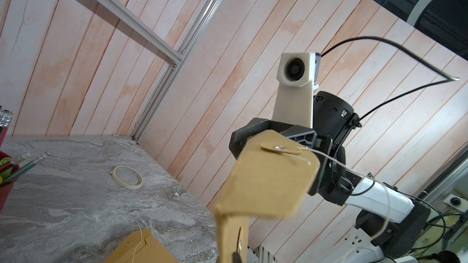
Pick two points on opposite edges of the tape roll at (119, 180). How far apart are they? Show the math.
Actual span ~ 9.4 cm
Edges: (113, 170), (142, 184)
Span in the image = sqrt((142 - 113)**2 + (184 - 170)**2) = 32 px
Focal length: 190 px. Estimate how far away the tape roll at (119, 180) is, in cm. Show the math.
Depth = focal length * actual span / span in the image = 190 * 9.4 / 32 = 55.8 cm
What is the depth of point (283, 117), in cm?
21.6
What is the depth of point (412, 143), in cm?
65.2
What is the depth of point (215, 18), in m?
0.742
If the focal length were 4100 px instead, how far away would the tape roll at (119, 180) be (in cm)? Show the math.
Depth = focal length * actual span / span in the image = 4100 * 9.4 / 32 = 1204.4 cm
